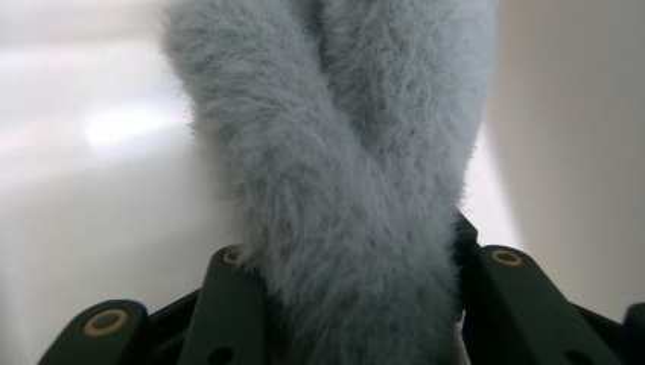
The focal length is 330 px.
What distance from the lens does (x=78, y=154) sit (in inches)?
4.70

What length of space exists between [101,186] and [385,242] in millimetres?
109

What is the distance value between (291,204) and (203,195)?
75mm

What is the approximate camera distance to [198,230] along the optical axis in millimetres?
129

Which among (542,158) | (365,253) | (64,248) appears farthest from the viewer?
(542,158)

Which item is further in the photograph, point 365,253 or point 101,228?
point 101,228

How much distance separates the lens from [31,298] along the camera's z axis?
0.363 feet

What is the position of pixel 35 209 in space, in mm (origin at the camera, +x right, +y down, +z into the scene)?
(-100, 9, 114)

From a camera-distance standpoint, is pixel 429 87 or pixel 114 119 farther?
pixel 114 119

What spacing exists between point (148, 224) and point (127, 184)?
0.055 ft

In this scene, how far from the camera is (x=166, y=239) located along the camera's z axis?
0.125 metres

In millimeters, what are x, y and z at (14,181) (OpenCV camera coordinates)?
(-106, 0, 113)

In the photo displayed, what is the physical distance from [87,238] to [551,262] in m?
0.209

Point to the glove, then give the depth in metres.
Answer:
[343, 189], 0.066 metres

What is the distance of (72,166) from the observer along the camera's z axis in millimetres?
118

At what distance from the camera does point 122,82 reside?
12.7cm

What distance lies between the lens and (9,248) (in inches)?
4.34

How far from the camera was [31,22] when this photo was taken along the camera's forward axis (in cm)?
12.0
